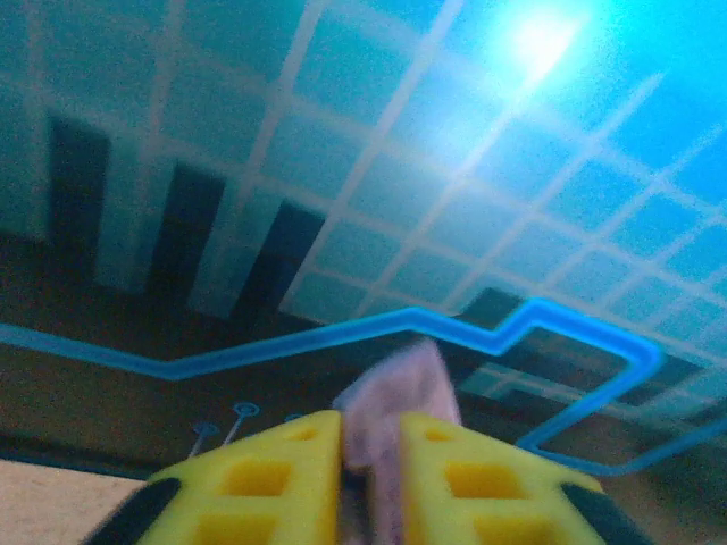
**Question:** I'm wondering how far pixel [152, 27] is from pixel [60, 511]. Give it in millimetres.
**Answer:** 339 mm

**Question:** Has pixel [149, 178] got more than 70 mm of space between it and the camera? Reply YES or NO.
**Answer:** YES

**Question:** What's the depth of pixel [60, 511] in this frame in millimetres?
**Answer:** 312 mm

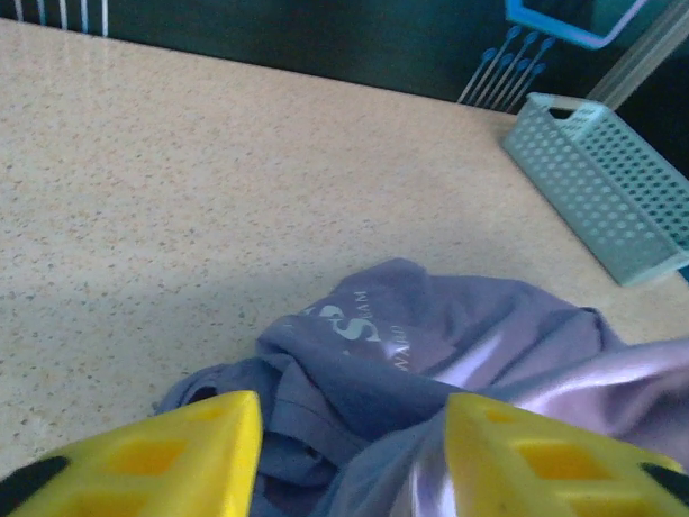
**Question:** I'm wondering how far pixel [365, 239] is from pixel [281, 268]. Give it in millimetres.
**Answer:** 97 mm

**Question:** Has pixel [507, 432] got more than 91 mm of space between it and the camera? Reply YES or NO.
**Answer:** NO

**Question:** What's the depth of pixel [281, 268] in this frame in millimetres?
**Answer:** 361 mm

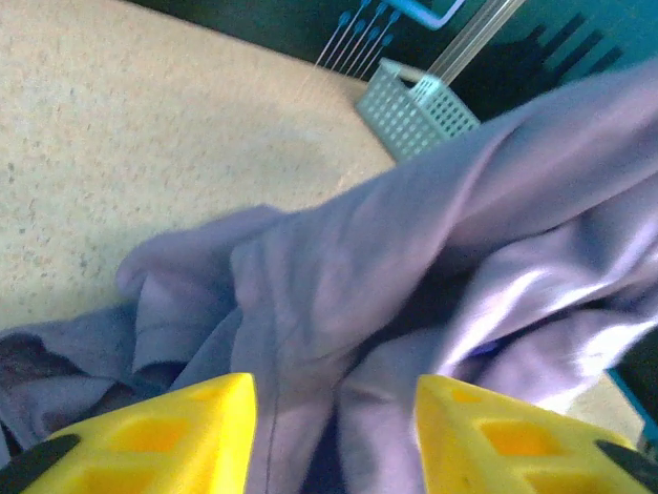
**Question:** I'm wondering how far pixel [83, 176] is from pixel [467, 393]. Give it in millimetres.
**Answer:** 305 mm

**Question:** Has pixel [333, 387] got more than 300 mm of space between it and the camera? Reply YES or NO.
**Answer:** NO

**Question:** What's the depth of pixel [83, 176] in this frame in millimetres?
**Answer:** 292 mm

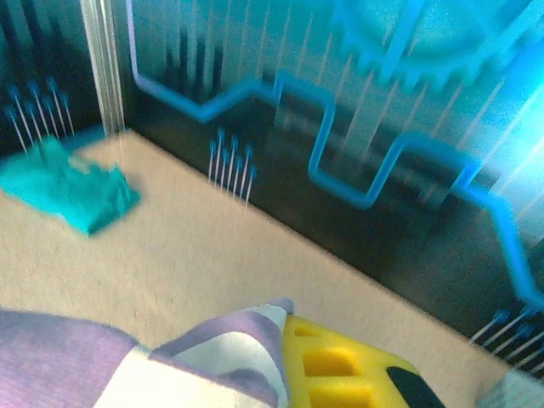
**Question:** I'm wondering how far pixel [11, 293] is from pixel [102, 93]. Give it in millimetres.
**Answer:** 508 mm

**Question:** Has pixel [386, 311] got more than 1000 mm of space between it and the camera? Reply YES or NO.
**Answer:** NO

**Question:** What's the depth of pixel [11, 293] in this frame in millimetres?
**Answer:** 491 mm

